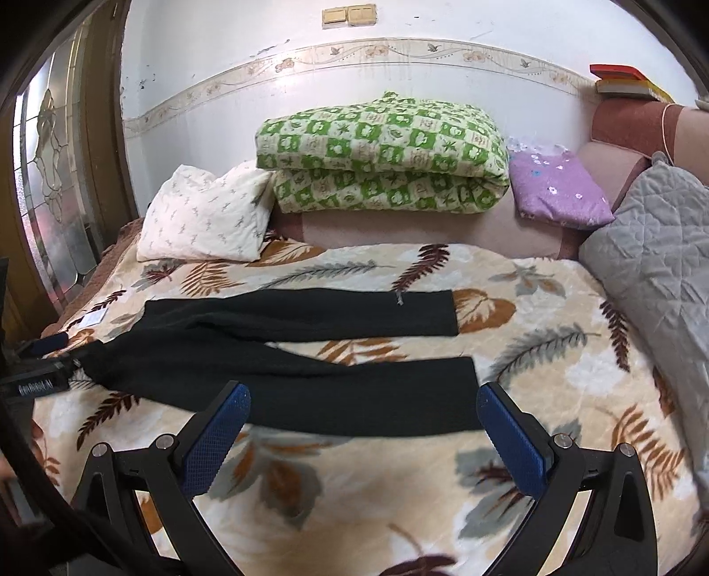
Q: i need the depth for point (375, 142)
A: Around 408 mm.
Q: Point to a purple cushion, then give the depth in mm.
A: (559, 190), 468 mm
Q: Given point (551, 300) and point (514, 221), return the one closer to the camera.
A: I'd say point (551, 300).
